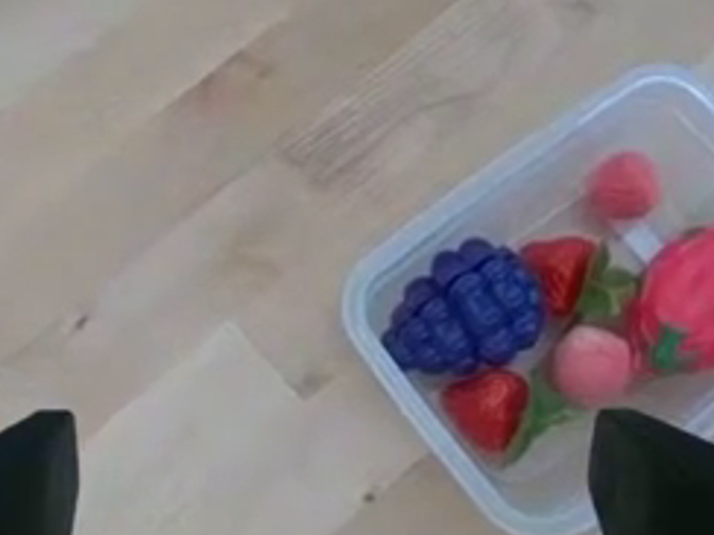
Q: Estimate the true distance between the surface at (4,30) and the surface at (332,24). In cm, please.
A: 15.2
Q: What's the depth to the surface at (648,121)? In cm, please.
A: 40.8
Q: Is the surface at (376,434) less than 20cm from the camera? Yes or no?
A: no
